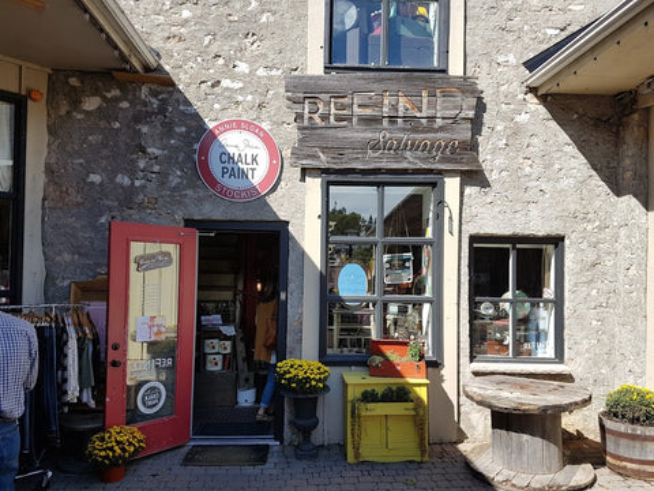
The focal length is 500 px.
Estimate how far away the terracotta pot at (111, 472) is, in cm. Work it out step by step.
Edge pixels: (101, 474), (125, 474)
Physical size ≈ 20.7 cm
Apparent size = 125 - 101 = 24 px
Depth = focal length × physical size / apparent size = 500 × 20.7 / 24 = 431.2 cm
